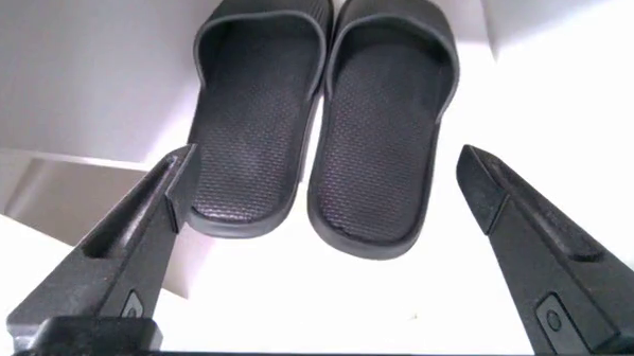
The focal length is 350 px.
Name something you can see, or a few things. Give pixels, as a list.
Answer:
- slippers (375, 142)

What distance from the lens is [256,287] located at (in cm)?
37.2

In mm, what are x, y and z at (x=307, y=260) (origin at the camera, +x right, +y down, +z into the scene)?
(-10, 89, 377)

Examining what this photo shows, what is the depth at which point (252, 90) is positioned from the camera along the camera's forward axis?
0.21 m

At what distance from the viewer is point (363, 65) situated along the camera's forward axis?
20.9cm

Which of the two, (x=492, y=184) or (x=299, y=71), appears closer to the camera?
(x=492, y=184)

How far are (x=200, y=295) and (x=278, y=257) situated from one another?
0.297 feet

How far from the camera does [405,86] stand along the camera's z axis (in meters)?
0.21

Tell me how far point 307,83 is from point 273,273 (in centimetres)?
23.7

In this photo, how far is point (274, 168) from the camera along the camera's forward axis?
18.9cm

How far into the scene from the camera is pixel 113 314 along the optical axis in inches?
2.68

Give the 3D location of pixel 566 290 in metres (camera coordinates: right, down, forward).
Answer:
(0.054, 0.024, 0.076)

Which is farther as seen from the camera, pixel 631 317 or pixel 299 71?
pixel 299 71

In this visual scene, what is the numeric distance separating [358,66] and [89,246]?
17.4 centimetres

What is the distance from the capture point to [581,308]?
2.84 inches

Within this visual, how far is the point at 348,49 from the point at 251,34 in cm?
6.4

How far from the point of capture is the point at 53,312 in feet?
0.20

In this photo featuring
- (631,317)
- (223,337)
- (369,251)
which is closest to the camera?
(631,317)
